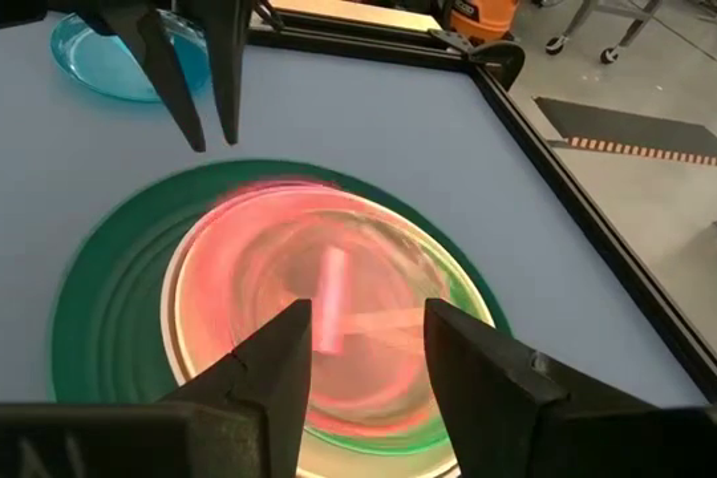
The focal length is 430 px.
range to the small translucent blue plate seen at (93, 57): 16.4 in
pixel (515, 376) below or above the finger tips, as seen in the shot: below
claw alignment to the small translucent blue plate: left: 9.3 in and up: 3.1 in
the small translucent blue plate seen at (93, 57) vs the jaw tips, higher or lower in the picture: higher
